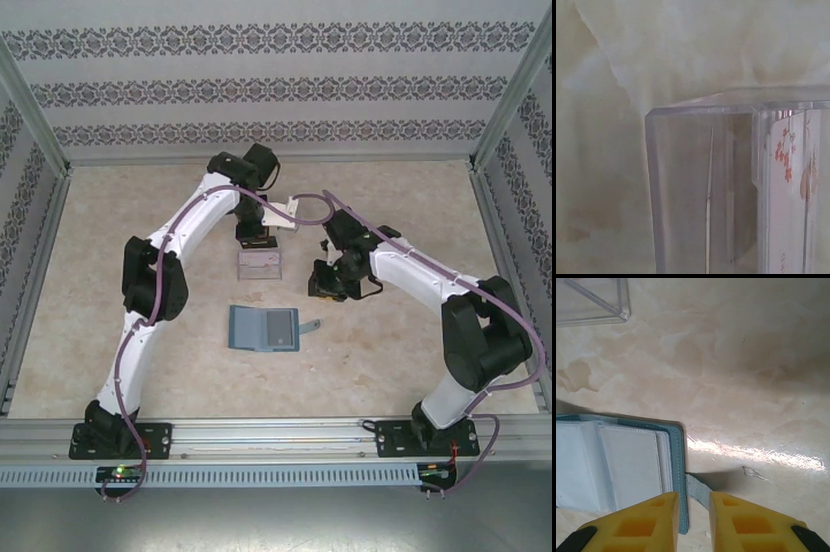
depth to the flowered card seen at (x=788, y=203) (centimeters):
13.3
depth to the credit card seen at (x=707, y=203) (centimeters):
17.8
depth to the spot at (x=740, y=24) (centimeters):
16.4
depth to the spot at (x=712, y=181) (centimeters):
17.6
depth to the spot at (x=690, y=14) (centimeters):
16.6
depth to the spot at (x=787, y=234) (centimeters):
13.5
depth to the spot at (x=575, y=61) (centimeters):
17.7
